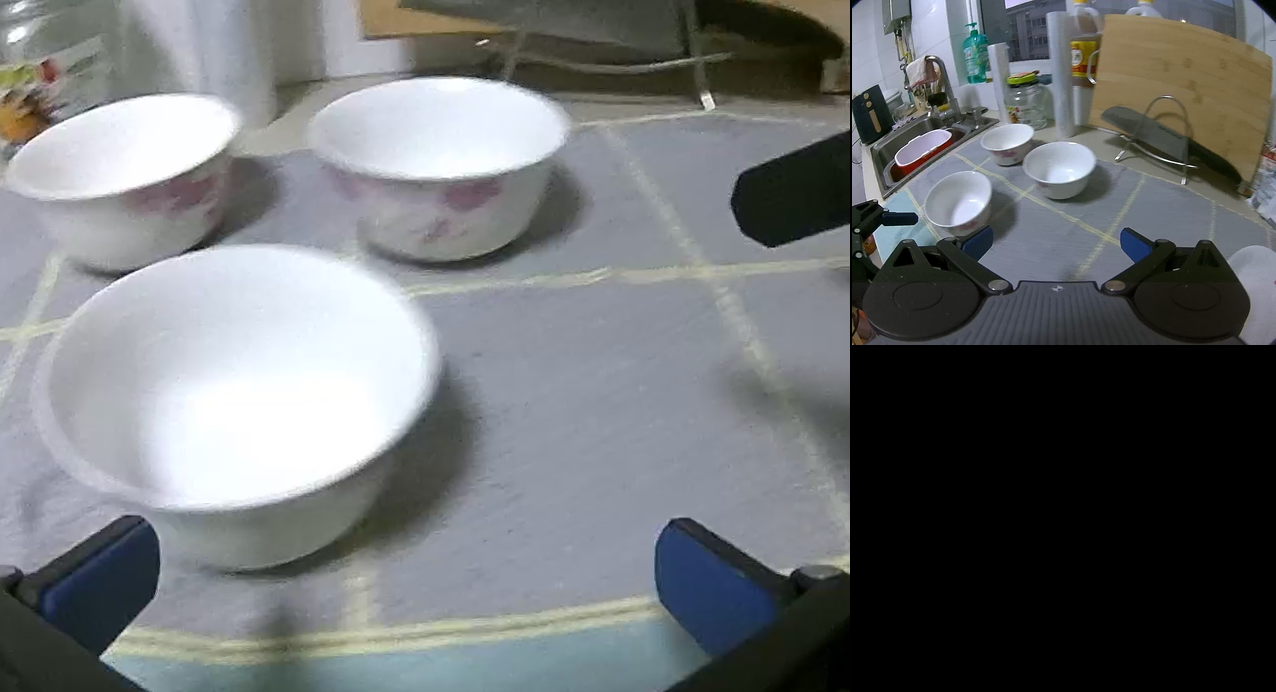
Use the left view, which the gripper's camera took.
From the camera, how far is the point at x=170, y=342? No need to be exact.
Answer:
9 in
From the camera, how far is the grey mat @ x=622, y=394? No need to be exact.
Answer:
10 in
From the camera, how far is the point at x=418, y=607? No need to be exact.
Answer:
8 in
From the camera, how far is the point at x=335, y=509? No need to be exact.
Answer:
7 in
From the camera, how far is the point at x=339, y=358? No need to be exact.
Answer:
9 in
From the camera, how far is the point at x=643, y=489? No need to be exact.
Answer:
9 in
